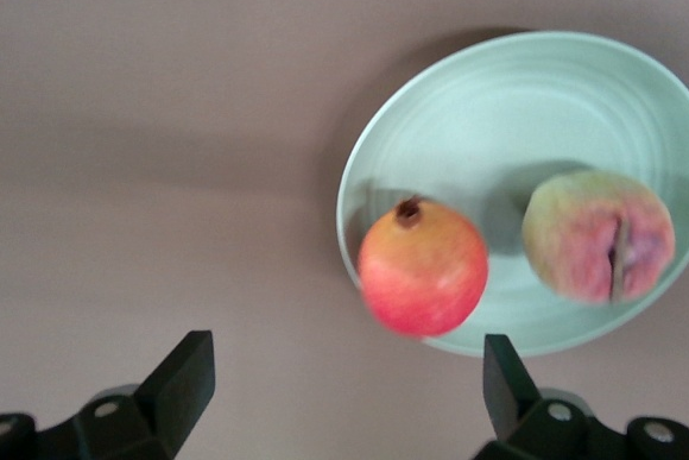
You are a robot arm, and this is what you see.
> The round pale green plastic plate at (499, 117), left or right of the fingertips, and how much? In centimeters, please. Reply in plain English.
I need to move sideways to line up with the round pale green plastic plate at (499, 117), and the move is 8.1 centimeters right.
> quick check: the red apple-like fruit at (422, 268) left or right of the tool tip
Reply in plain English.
Compared with the jaws, the red apple-like fruit at (422, 268) is off to the right.
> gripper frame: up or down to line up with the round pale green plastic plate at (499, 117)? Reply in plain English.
For pointing at the round pale green plastic plate at (499, 117), the required vertical shift in the tool frame is up.
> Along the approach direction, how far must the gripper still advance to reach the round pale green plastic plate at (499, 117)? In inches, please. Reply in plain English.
The fingertips would come level with the round pale green plastic plate at (499, 117) after a forward move of 4.7 inches.
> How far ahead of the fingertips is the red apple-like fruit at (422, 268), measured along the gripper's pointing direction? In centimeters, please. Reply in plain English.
The red apple-like fruit at (422, 268) lies ahead of the gripper tips, along the gripper axis, by 7.0 centimeters.
